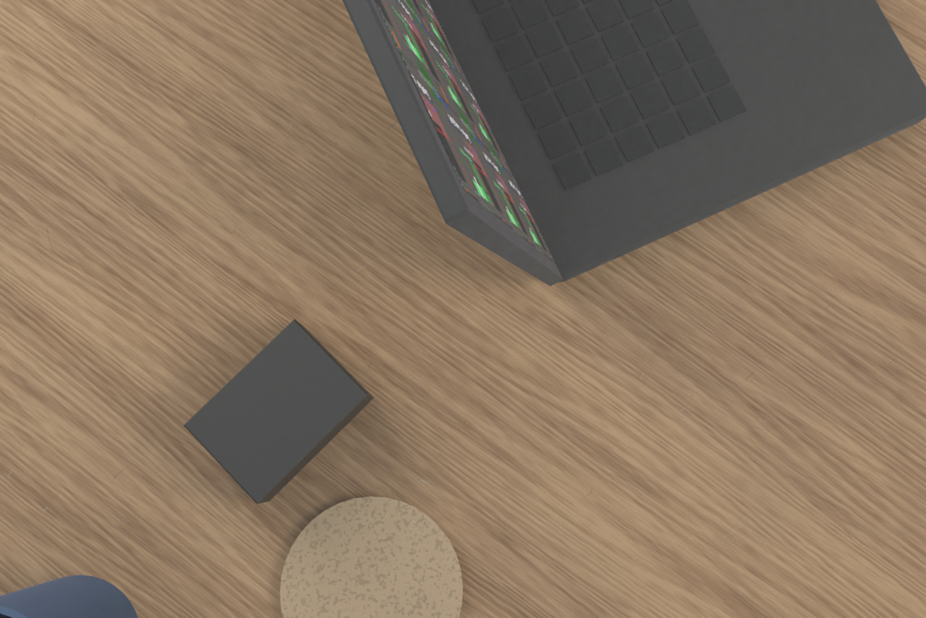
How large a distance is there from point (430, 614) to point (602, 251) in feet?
0.689

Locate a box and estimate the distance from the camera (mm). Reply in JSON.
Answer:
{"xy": [278, 412], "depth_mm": 430}

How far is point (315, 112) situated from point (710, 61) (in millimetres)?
225

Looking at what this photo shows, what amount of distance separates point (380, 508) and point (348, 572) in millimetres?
36

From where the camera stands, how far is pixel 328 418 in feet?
1.409

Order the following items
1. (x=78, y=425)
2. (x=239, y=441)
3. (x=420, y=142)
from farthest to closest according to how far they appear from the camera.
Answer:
(x=78, y=425), (x=239, y=441), (x=420, y=142)

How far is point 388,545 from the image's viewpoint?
17.42 inches

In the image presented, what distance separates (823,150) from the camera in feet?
1.539

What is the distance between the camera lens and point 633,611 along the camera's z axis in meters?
0.440

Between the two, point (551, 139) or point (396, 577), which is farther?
point (551, 139)

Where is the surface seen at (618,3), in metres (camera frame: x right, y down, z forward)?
(0.088, -0.173, 0.485)

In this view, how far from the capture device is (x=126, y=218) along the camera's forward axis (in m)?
0.477

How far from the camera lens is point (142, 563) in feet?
1.462

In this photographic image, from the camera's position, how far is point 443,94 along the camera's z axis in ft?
1.074

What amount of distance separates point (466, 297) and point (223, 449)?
0.150 m

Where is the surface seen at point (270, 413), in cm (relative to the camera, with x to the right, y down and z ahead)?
(-9.7, 5.3, 43.0)

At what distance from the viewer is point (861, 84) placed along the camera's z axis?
47.5 cm

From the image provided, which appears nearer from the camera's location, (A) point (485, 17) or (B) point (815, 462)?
(B) point (815, 462)
